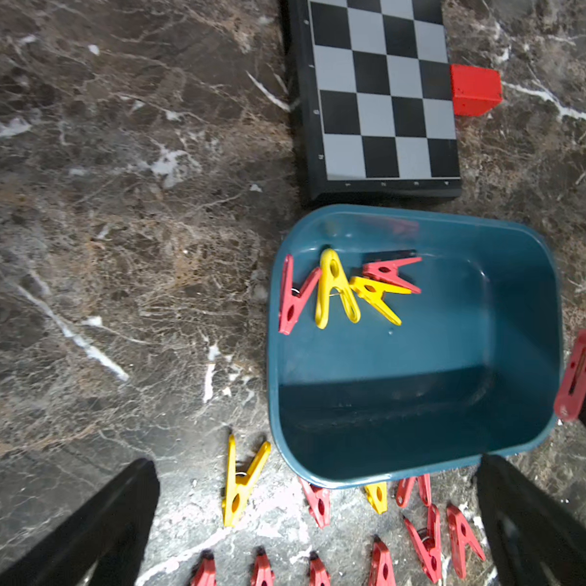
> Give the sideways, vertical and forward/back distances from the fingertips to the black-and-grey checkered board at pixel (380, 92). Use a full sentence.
Relative to the gripper's fingertips, the black-and-grey checkered board is positioned 5.5 cm right, 9.8 cm up and 24.1 cm forward.
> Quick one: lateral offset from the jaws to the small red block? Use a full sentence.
Relative to the jaws, the side-to-side position of the small red block is 14.9 cm right.
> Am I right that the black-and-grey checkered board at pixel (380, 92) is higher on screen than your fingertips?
Yes.
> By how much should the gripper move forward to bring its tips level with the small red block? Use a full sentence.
For the fingertips to be even with the small red block, the arm must advance 28.1 cm.
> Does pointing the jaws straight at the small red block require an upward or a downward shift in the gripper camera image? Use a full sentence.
To point straight at the small red block, the robot's hand shifts in its camera picture up.
